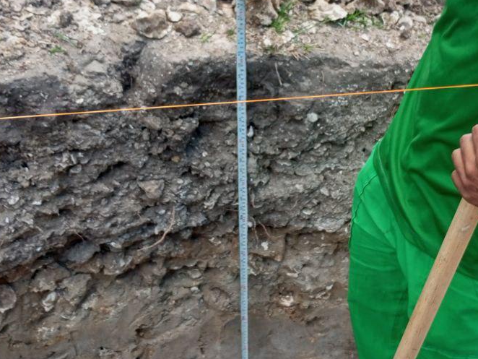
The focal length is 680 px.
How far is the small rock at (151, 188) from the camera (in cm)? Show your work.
Endpoints: (137, 185), (164, 185)
True span ~ 10.4 cm
Span in pixels = 164 - 137 = 27 px
Distance from the camera = focal length * true span / span in pixels = 680 * 10.4 / 27 = 261.9 cm
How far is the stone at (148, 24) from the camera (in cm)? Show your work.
Endpoints: (131, 25), (169, 25)
True span ~ 14.4 cm
Span in pixels = 169 - 131 = 38 px
Distance from the camera = focal length * true span / span in pixels = 680 * 14.4 / 38 = 257.7 cm
